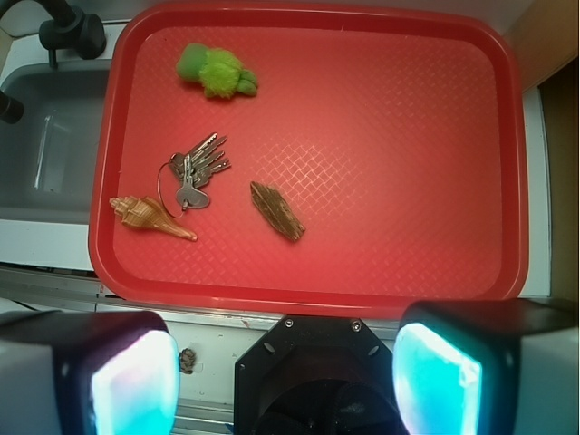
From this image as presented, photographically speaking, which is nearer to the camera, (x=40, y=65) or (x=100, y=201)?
(x=100, y=201)

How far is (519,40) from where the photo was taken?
0.28 m

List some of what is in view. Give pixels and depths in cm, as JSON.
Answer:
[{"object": "silver keys", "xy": [195, 169], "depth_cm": 29.2}, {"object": "red tray", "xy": [408, 136], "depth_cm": 29.3}]

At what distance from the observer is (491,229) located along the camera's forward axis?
0.921 feet

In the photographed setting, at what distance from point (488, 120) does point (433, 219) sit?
0.398 ft

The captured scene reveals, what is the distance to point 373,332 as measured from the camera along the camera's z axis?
0.901 feet

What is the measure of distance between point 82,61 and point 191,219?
0.23 m

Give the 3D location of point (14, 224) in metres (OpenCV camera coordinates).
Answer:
(-0.293, 0.003, 0.313)

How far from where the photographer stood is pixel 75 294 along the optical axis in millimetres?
300

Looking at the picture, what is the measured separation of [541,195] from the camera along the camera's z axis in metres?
0.28

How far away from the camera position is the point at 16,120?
324 mm

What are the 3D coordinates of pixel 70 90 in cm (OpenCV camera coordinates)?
(-23.6, -15.1, 32.4)

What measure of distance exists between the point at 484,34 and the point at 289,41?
8.12 inches

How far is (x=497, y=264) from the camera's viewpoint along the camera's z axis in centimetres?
27.7

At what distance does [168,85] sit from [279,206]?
0.583ft

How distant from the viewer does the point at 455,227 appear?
0.28 metres
